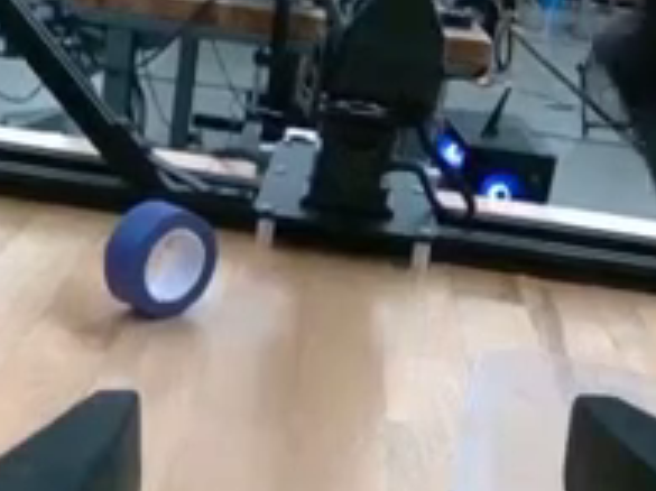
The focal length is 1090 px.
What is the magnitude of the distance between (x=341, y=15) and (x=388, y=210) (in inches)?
5.38

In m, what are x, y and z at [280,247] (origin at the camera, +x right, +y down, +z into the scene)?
(-0.033, 0.001, 0.743)

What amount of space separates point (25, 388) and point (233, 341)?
0.412 ft

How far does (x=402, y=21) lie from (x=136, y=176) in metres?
0.21

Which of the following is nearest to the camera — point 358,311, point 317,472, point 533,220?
point 317,472

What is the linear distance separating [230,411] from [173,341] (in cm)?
7.8

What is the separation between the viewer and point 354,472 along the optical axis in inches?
18.86

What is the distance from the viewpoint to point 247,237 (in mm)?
754

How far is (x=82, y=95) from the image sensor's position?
746 millimetres

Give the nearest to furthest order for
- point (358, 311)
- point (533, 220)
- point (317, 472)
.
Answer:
point (317, 472) < point (358, 311) < point (533, 220)

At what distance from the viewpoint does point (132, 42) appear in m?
1.87

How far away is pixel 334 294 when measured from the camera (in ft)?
2.22

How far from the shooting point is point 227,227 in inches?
30.11

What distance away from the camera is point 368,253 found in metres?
0.75

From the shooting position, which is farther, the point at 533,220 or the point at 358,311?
the point at 533,220

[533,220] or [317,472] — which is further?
[533,220]

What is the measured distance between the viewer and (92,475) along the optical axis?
8.5 cm

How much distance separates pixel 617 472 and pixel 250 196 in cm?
69.4

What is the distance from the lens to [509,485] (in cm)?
49.1

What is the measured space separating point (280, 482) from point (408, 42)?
0.34 m

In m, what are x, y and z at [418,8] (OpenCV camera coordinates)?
(0.055, -0.147, 0.686)

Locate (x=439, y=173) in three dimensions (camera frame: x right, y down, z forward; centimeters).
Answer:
(8.3, -5.5, 83.8)

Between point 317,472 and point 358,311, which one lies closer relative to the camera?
point 317,472
